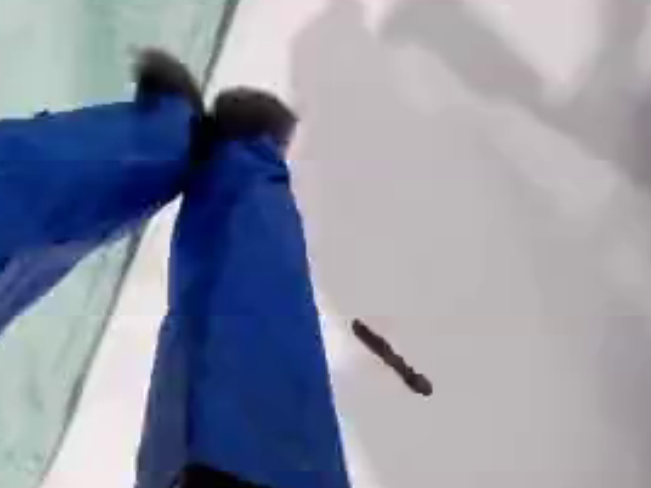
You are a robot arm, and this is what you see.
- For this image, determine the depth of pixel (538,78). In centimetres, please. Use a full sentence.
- The z-distance from the camera to pixel (538,78) is 16.5 centimetres.
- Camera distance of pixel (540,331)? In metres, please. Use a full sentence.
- Pixel (540,331) appears at a camera distance of 0.176 metres.
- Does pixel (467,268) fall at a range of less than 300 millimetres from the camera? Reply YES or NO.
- YES
